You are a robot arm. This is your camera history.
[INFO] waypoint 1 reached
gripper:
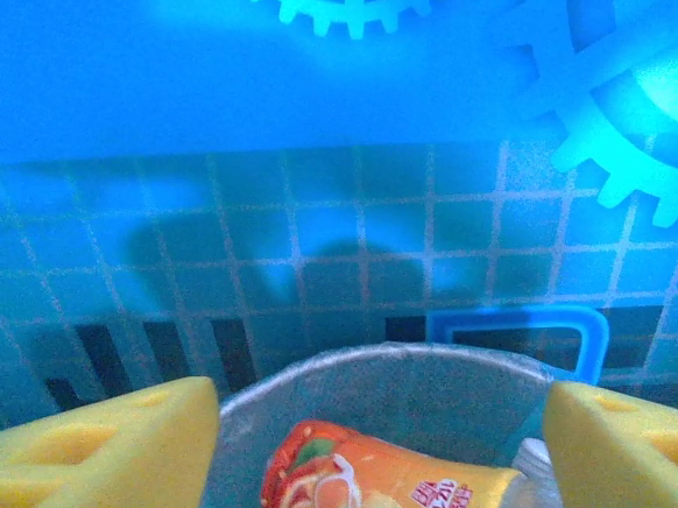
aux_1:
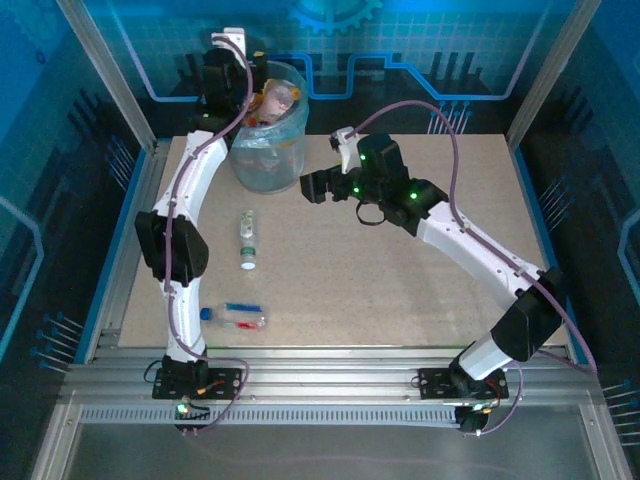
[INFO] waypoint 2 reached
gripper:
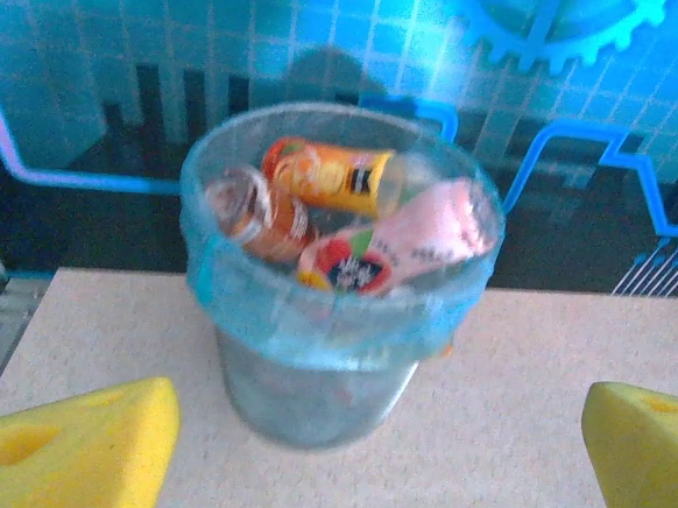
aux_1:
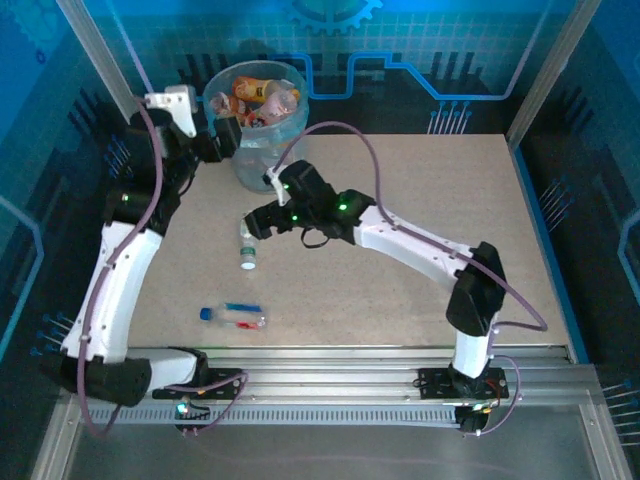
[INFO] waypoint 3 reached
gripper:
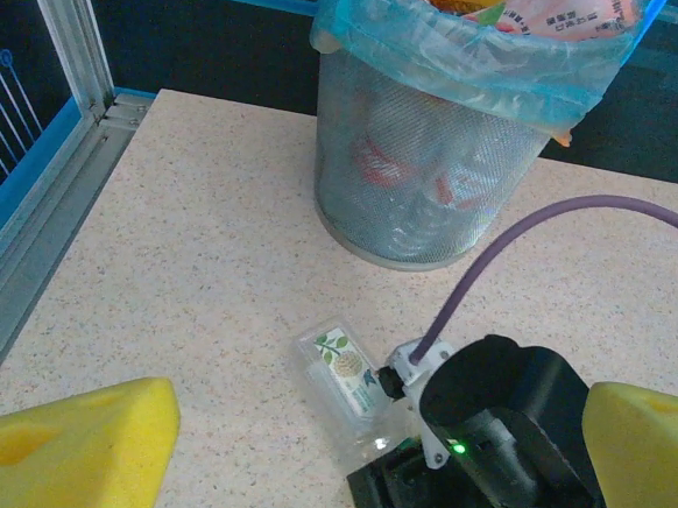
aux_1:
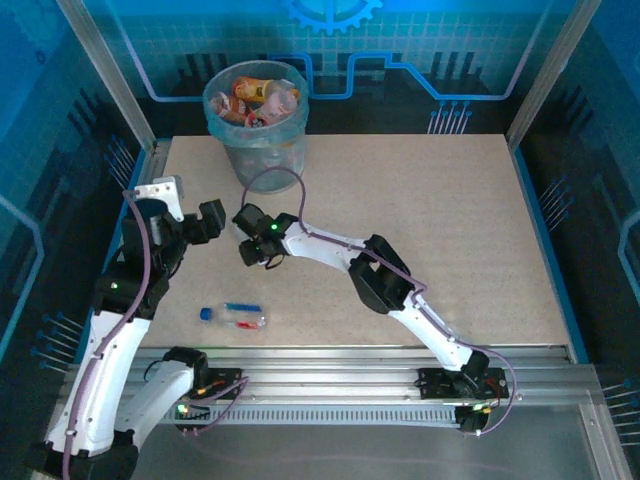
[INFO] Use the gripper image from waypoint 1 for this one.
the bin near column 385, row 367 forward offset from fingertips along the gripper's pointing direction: 13.3 cm
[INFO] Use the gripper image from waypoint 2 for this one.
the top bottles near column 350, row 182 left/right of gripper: left
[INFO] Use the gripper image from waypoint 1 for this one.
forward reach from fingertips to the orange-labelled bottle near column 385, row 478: 6.4 cm
